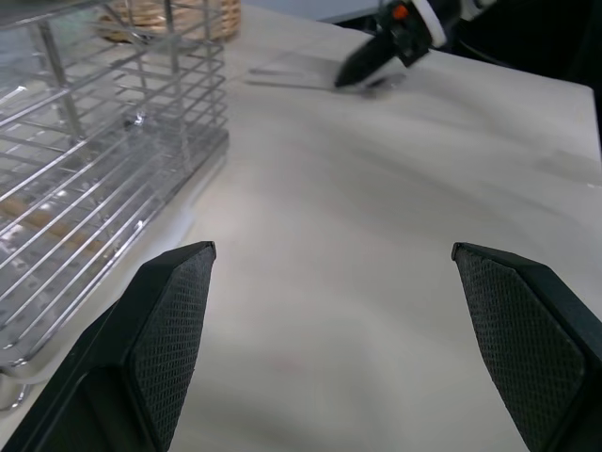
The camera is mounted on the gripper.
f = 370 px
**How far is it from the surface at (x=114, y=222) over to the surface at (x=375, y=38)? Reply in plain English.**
Approximately 32.8cm.

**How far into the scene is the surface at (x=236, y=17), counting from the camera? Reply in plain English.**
Estimated at 50.9cm.

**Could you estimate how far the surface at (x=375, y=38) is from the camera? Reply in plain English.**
Roughly 38.5cm from the viewpoint.

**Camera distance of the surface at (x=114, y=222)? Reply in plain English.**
Its depth is about 18.9cm.

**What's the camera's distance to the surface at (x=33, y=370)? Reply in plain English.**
It's 15.8cm away.

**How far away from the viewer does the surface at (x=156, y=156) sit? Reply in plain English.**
It's 21.2cm away.

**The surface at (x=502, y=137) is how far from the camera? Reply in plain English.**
It's roughly 37.7cm from the lens.

